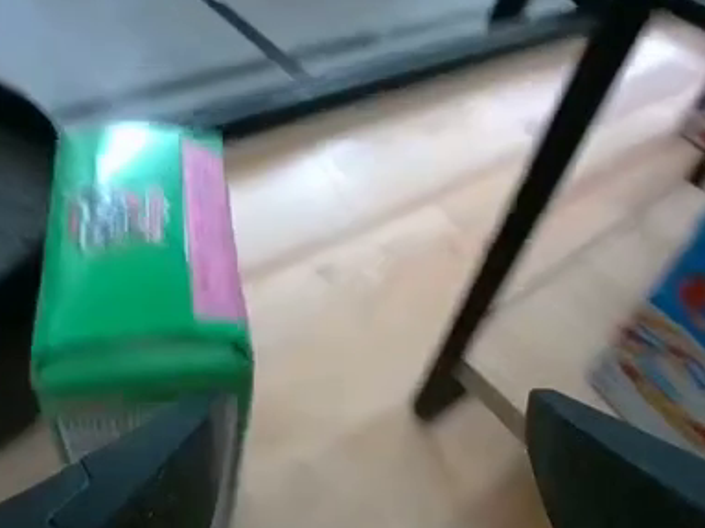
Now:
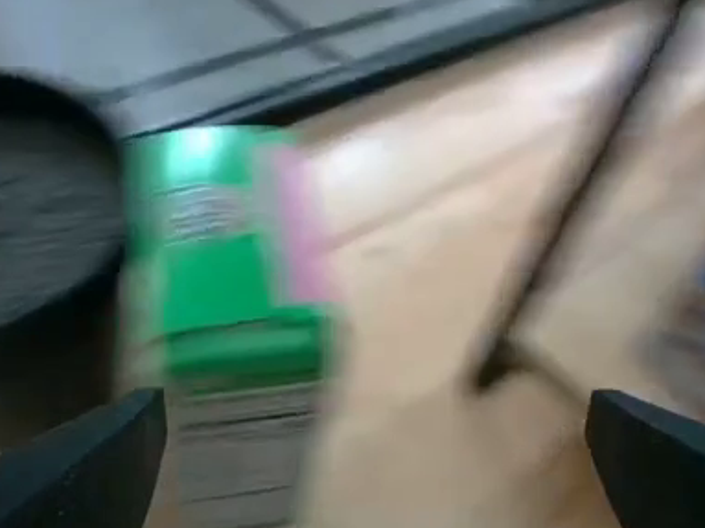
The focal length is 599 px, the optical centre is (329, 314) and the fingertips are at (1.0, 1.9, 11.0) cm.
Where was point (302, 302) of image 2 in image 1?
[217, 318]
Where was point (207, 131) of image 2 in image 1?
[136, 128]
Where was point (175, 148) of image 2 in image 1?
[100, 142]
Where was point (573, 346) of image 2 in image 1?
[521, 373]
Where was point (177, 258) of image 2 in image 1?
[85, 263]
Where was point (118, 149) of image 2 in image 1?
[55, 148]
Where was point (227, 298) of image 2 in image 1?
[135, 311]
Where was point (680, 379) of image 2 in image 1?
[624, 408]
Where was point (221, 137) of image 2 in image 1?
[148, 134]
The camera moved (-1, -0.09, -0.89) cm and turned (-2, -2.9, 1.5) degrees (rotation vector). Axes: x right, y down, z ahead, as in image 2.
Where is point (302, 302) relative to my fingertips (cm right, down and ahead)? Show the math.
Match in image 1: (217, 318)
Lens distortion: small
Without the rotation = (217, 318) rotated by (2, 2.9, -1.5) degrees = (248, 300)
Disparity in x = 248 − 302 = -54 px
Pixels from centre = 248 − 329 = -81 px
Depth = (focal length × move right − pixels from centre × move ahead) / disparity = (599 × (-1) − (-81) × (-0.89)) / (-54) = (-599 − 72.09) / (-54) = -671.09 / (-54) = 12.4 cm
Right of the camera = (x − centre x) × depth / focal length = (302 − 329) × 12.4 / 599 = -0.6 cm
Down from the camera = (y − centre y) × depth / focal length = (302 − 314) × 12.4 / 599 = -0.2 cm
Offset = (right, down, depth) − fingertips = (-0.6, -0.2, 12.4) − (1.0, 1.9, 11.0) = (-1.6, -2.1, 1.4) cm
Is that point where the fingertips would close? no
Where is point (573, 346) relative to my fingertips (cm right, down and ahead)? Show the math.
Match in image 1: (521, 373)
Lens distortion: small
Without the rotation = (521, 373) rotated by (2, 2.9, -1.5) degrees = (556, 347)
Disparity in x = 556 − 573 = -17 px
Pixels from centre = 556 − 329 = 227 px
Depth = (focal length × move right − pixels from centre × move ahead) / disparity = (599 × (-1) − 227 × (-0.89)) / (-17) = (-599 − (-202.03)) / (-17) = -396.97 / (-17) = 23.4 cm
Right of the camera = (x − centre x) × depth / focal length = (573 − 329) × 23.4 / 599 = 9.5 cm
Down from the camera = (y − centre y) × depth / focal length = (346 − 314) × 23.4 / 599 = 1.3 cm
Offset = (right, down, depth) − fingertips = (9.5, 1.3, 23.4) − (1.0, 1.9, 11.0) = (8.5, -0.6, 12.4) cm
Is that point where the fingertips would close? no
